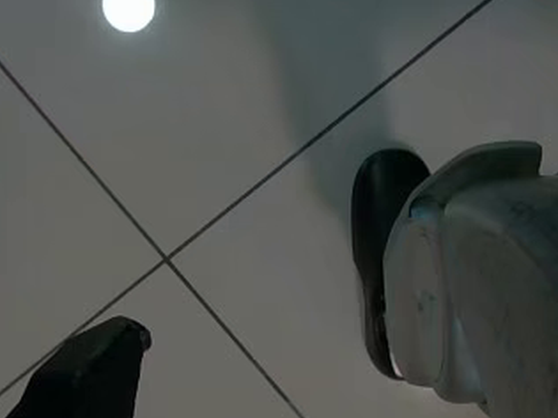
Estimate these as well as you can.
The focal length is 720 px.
Question: Any idea how far point (x=300, y=278) is from point (x=169, y=197), in cm?
Answer: Roughly 13.1cm.

Question: For this image, determine the depth of point (x=431, y=13). I need it in cm.
Answer: Roughly 57.0cm.

Question: Where along the depth axis is point (x=27, y=101), counting from the camera, in cm?
Answer: Roughly 59.8cm.

Question: In this photo, does point (x=169, y=197) lie less than 29cm from the point the shot was taken from? Reply YES or NO.
Answer: NO.

Question: What's the depth to point (x=509, y=69), in cm?
Answer: Roughly 57.7cm.

Question: how about point (x=395, y=64), is it farther than 100cm from the camera
Reply YES or NO.
Answer: NO.

Question: Now find how far point (x=27, y=101) is from point (x=395, y=64). I need it in cm.
Answer: Roughly 30.0cm.

Question: Looking at this photo, what's the depth of point (x=300, y=278), in cm?
Answer: Roughly 62.2cm.

